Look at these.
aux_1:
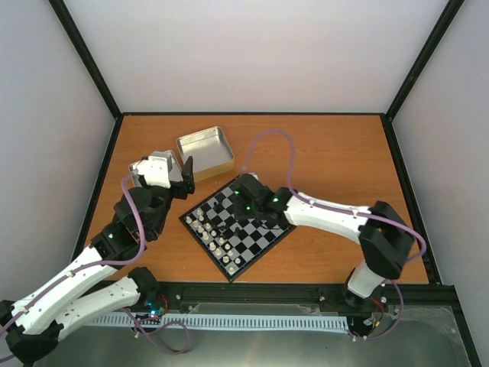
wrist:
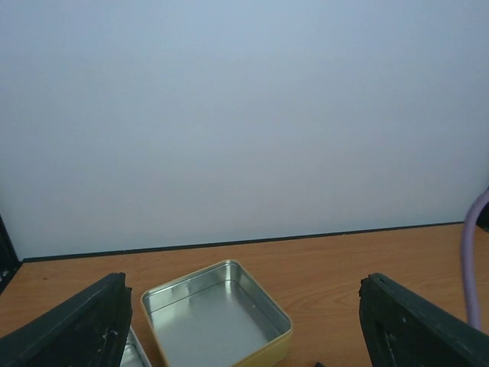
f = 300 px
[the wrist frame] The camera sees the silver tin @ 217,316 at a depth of twenty inches.
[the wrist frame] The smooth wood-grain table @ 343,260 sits twenty-six inches from the camera.
